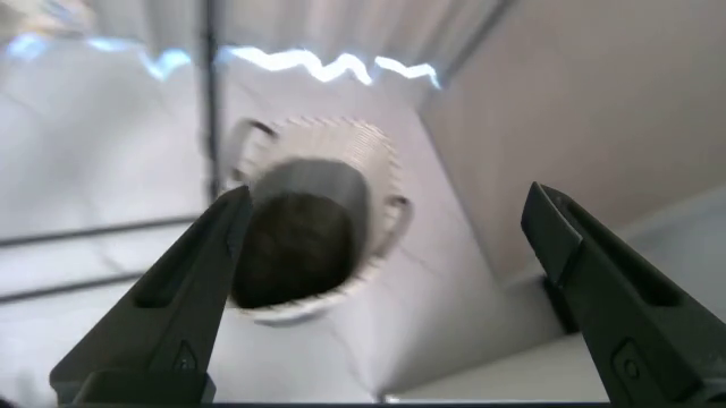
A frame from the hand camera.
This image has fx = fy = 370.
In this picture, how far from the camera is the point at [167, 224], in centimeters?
~102.9 cm
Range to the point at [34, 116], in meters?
~1.035 m
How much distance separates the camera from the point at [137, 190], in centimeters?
~104.3 cm
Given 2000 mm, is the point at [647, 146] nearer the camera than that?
Yes
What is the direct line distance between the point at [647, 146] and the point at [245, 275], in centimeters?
~110.5 cm
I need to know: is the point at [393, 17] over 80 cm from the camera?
Yes
